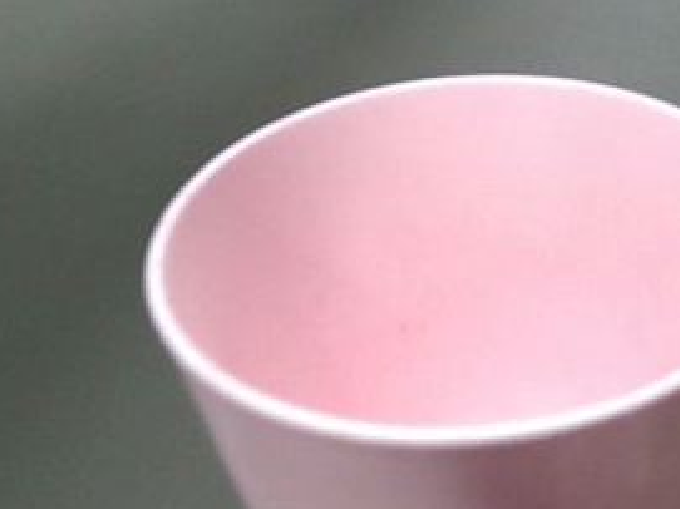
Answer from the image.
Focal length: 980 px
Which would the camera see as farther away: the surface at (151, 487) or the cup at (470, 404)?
the surface at (151, 487)
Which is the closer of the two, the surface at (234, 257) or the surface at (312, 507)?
the surface at (312, 507)
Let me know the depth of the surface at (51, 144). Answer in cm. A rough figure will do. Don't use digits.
thirty-three centimetres
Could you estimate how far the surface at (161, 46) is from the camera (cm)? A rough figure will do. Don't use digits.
thirty-nine centimetres
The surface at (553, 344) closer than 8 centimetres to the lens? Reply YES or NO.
NO
